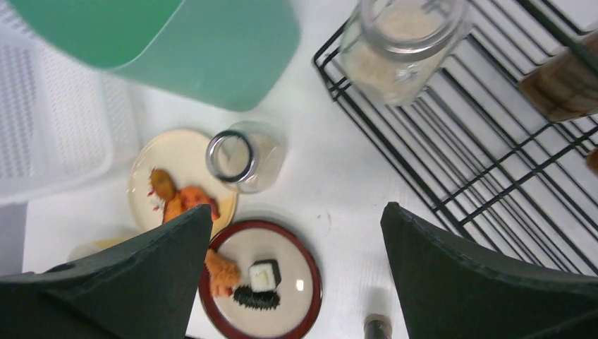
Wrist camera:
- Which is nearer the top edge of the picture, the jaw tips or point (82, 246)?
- The jaw tips
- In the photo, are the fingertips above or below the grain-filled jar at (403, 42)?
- Below
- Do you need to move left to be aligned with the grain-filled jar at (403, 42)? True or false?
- False
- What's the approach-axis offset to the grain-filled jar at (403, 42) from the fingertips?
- About 11.1 centimeters
